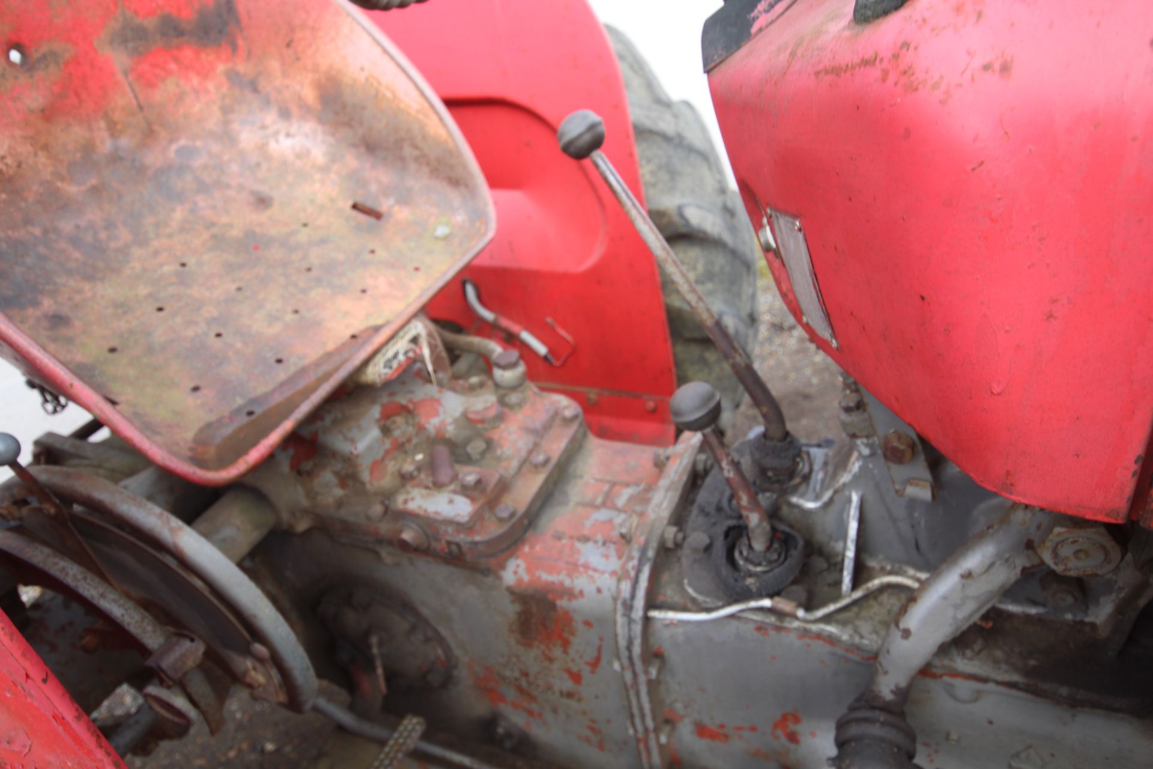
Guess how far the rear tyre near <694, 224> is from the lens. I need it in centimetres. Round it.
It's roughly 135 centimetres from the lens.
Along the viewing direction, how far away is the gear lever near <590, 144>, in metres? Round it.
Maybe 0.92 metres.
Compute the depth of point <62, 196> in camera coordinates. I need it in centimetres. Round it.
Roughly 105 centimetres from the viewpoint.
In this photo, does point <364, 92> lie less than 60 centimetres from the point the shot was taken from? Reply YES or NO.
NO
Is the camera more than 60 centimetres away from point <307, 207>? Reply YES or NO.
YES
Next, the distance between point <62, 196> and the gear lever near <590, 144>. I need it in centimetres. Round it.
Just about 56 centimetres.
